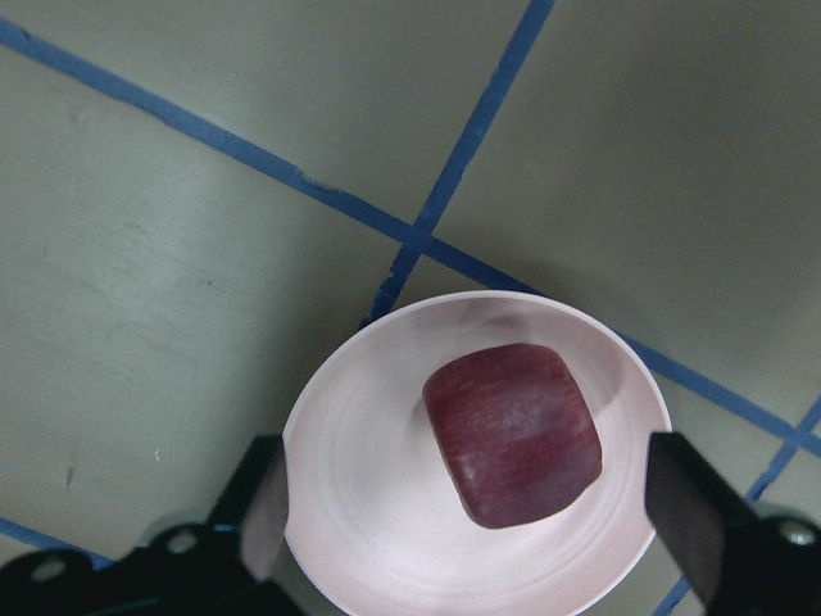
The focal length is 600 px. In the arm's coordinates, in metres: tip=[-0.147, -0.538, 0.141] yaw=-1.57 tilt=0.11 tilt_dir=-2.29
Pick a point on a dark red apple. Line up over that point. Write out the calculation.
Dark red apple: pixel (508, 413)
Spot straight below the gripper: (429, 317)
Error right in the image ≈ 0.028 m
Error up in the image ≈ -0.027 m
Image right, in the arm's axes = (cos(yaw), sin(yaw)) = (cos(-1.57), sin(-1.57)) = (0.001, -1.000)
Image up, in the arm's axes = (-sin(yaw), cos(yaw)) = (1.000, 0.001)
Move = error right * image right + error up * image up = 0.028 * (0.001, -1.000) + (-0.027) * (1.000, 0.001) = (-0.027, -0.028) m
Goal = tip + move = (-0.147, -0.538) + (-0.027, -0.028) = (-0.174, -0.566) m
Length of the move = sqrt((-0.027)^2 + (-0.028)^2) = 0.039 m
Lined up before moving (within 0.02 m)? 0.039 >= 0.02, so no
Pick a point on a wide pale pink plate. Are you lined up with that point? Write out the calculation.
Wide pale pink plate: pixel (380, 533)
Spot straight below the gripper: (429, 317)
Error right in the image ≈ -0.027 m
Error up in the image ≈ -0.128 m
Image right, in the arm's axes = (cos(yaw), sin(yaw)) = (cos(-1.57), sin(-1.57)) = (0.001, -1.000)
Image up, in the arm's axes = (-sin(yaw), cos(yaw)) = (1.000, 0.001)
Move = error right * image right + error up * image up = -0.027 * (0.001, -1.000) + (-0.128) * (1.000, 0.001) = (-0.128, 0.027) m
Goal = tip + move = (-0.147, -0.538) + (-0.128, 0.027) = (-0.275, -0.511) m
Length of the move = sqrt((-0.128)^2 + 0.027^2) = 0.131 m
Lined up (within 0.02 m)? 0.131 >= 0.02, so no
